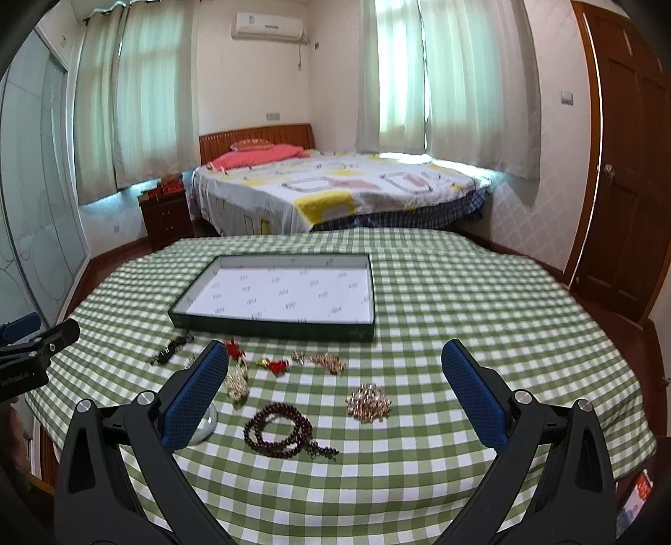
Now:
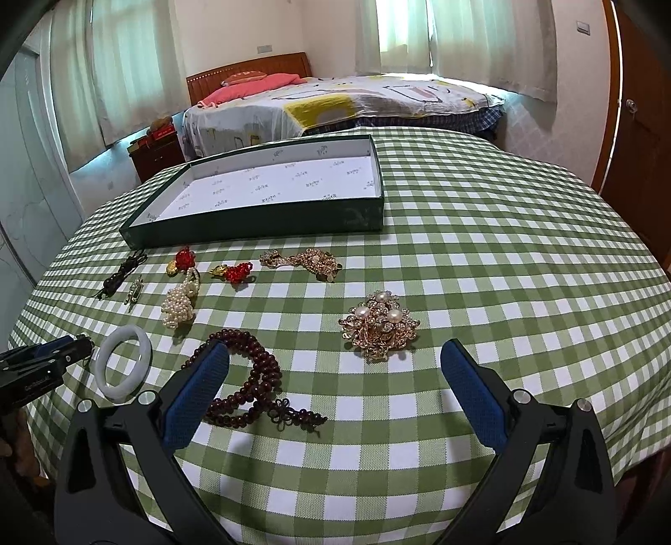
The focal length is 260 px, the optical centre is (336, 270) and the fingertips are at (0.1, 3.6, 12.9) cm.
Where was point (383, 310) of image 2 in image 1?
[371, 394]
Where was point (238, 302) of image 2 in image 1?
[279, 385]
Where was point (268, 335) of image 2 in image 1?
[302, 407]
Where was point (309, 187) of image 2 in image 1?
[321, 298]
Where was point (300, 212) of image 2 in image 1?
[318, 328]
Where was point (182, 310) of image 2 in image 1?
[243, 389]
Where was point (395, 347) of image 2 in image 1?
[377, 415]
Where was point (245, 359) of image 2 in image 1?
[290, 421]
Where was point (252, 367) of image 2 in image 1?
[295, 425]
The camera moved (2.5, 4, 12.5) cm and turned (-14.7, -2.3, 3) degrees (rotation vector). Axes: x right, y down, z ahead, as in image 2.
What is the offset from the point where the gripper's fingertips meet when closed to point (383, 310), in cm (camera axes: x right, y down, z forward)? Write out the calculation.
Same point in image 1: (371, 394)
Lens distortion: small
Corrected for the turn = (371, 394) rotated by (14.7, 2.3, -3) degrees = (383, 318)
Disparity in y = 318 − 310 = 8 px, too small to triangulate
Estimated depth ≈ 15.8 cm
Right of the camera = (x − centre x) × depth / focal length = (383 − 336) × 15.8 / 260 = 2.9 cm
Down from the camera = (y − centre y) × depth / focal length = (310 − 270) × 15.8 / 260 = 2.4 cm
From the fingertips = (right, down, depth) − fingertips = (2.9, 2.4, 15.8) − (0.1, 3.6, 12.9) = (2.8, -1.2, 2.9) cm
Is that point where the fingertips would close? no
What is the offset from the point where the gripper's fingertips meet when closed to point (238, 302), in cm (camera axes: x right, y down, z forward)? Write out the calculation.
Same point in image 1: (279, 385)
Lens distortion: small
Corrected for the turn = (279, 385) rotated by (14.7, 2.3, -3) degrees = (298, 314)
Disparity in x = 298 − 238 = 60 px
Pixels from centre = 298 − 336 = -38 px
Depth = (focal length × move right − pixels from centre × move ahead) / disparity = (260 × 2.5 − (-38) × 12.5) / 60 = (650 − (-475)) / 60 = 1125 / 60 = 18.8 cm
Right of the camera ≈ -7.4 cm
Down from the camera ≈ 2.4 cm
From the fingertips = (right, down, depth) − fingertips = (-7.4, 2.4, 18.8) − (0.1, 3.6, 12.9) = (-7.5, -1.2, 5.9) cm
Is that point where the fingertips would close? no
